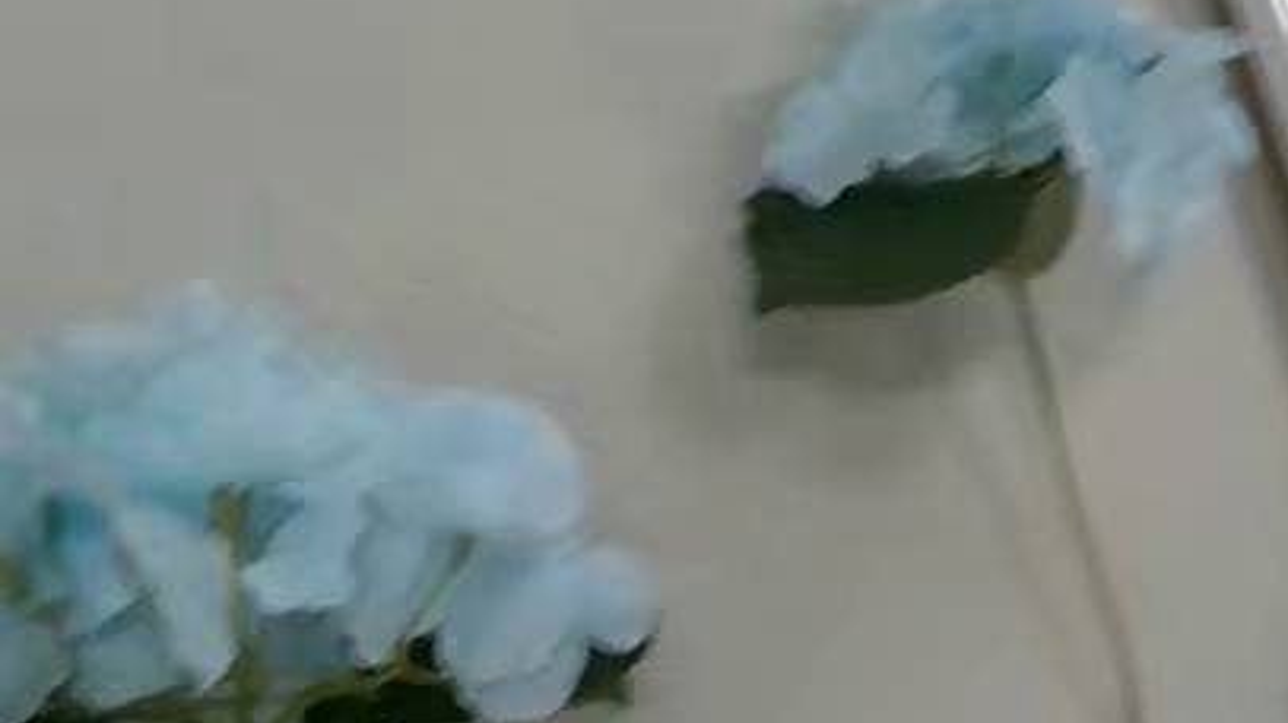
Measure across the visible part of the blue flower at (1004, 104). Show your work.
Actual size ≈ 14.8 cm
Edge pixels: (821, 70), (1251, 151)
Size in pixels = √((1251 − 821)² + (151 − 70)²) = 438 px
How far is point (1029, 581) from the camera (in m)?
0.458
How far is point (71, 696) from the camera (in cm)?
23.3
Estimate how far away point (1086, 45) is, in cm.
39.5
